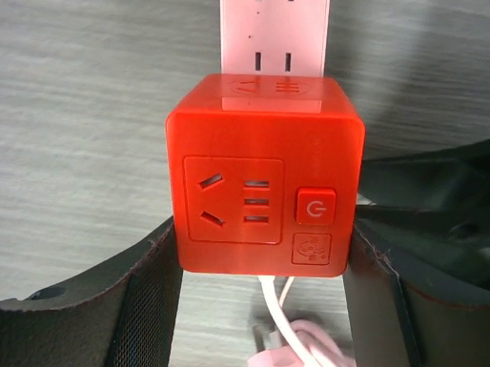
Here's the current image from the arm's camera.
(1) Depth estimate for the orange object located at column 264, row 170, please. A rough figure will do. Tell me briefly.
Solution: Close to 5 in.
